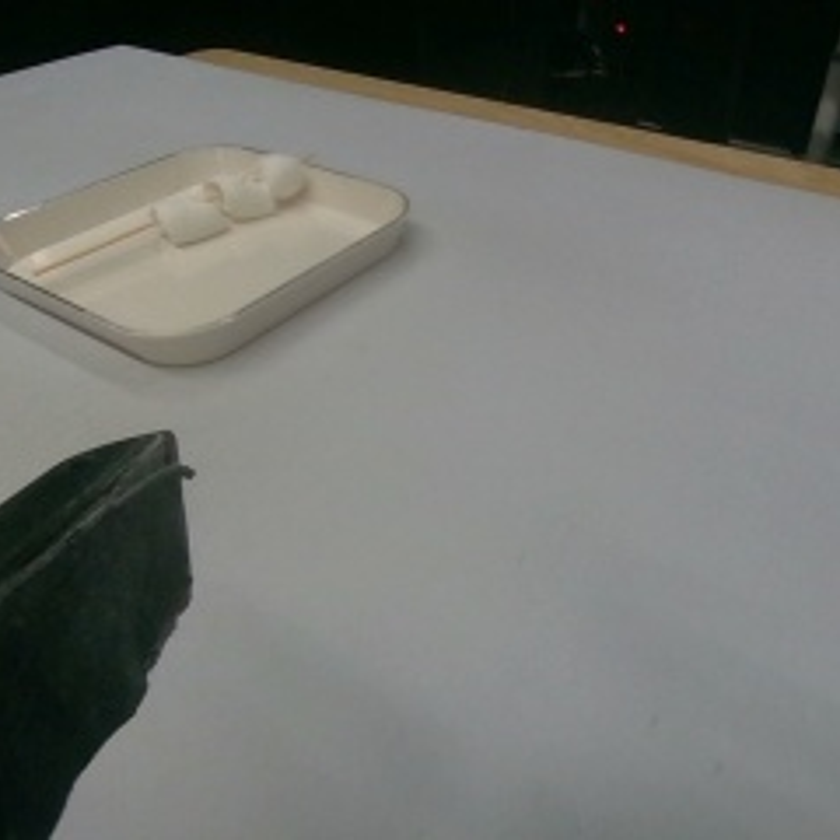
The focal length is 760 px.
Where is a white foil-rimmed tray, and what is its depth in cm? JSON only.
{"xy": [173, 302], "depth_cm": 31.2}
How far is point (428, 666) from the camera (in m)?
0.184
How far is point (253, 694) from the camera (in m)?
0.179
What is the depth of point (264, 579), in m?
0.205
